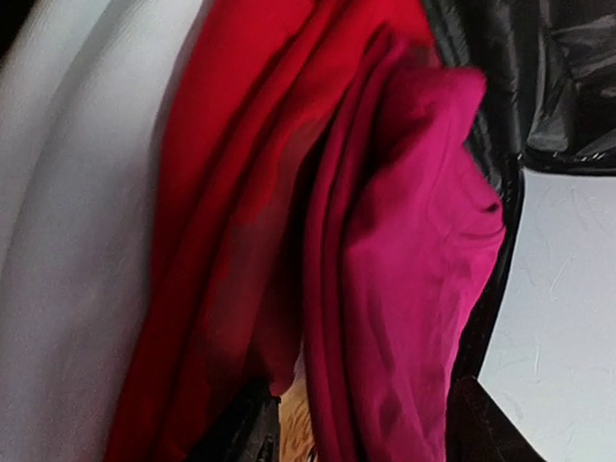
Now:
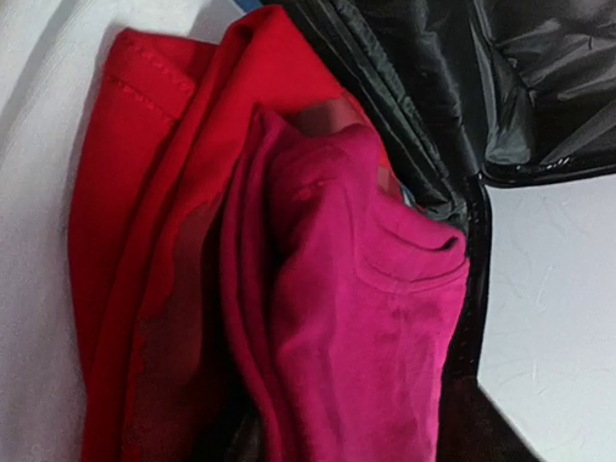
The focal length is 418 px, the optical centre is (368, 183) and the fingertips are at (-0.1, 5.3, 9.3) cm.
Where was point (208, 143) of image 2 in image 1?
[323, 61]
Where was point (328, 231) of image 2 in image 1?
[426, 153]
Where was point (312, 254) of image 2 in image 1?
[406, 169]
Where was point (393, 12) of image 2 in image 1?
out of view
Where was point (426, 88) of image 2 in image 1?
[490, 59]
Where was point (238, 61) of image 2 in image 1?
out of view
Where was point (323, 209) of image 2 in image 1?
[429, 131]
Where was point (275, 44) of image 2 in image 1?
out of view
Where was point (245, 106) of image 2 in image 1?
[359, 34]
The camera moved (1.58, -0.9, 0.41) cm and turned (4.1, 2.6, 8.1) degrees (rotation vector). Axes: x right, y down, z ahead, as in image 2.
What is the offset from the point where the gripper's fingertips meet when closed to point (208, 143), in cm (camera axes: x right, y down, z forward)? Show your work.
In image 1: (323, 61)
Lens distortion: small
With the camera's turn undone = (323, 61) rotated by (-4.1, -2.6, -8.1) degrees = (290, 101)
Disparity in x = 290 - 208 = 82 px
Pixels from centre = 290 - 368 = -78 px
Depth = (focal length · move right - pixels from centre · move ahead) / disparity = (418 · 1.58 - (-78) · 0.41) / 82 = (660.44 - (-31.98)) / 82 = 692.42 / 82 = 8.4 cm
Right of the camera ≈ -3.4 cm
Down from the camera ≈ -0.9 cm
From the fingertips = (right, down, depth) - fingertips = (-3.4, -0.9, 8.4) - (-0.1, 5.3, 9.3) = (-3.3, -6.2, -0.9) cm
Between the fingers? no
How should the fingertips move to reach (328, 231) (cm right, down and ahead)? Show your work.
In image 1: (426, 153)
Lens distortion: small
With the camera's turn undone = (426, 153) rotated by (-4.1, -2.6, -8.1) degrees = (404, 176)
Disparity in x = 404 - 328 = 76 px
Pixels from centre = 404 - 368 = 36 px
Depth = (focal length · move right - pixels from centre · move ahead) / disparity = (418 · 1.58 - 36 · 0.41) / 76 = (660.44 - 14.76) / 76 = 645.68 / 76 = 8.5 cm
Right of the camera = (x - centre x) · depth / focal length = (328 - 368) · 8.5 / 418 = -0.8 cm
Down from the camera = (y - centre y) · depth / focal length = (231 - 183) · 8.5 / 418 = 1.0 cm
From the fingertips = (right, down, depth) - fingertips = (-0.8, 1.0, 8.5) - (-0.1, 5.3, 9.3) = (-0.7, -4.3, -0.8) cm
Between the fingers? no
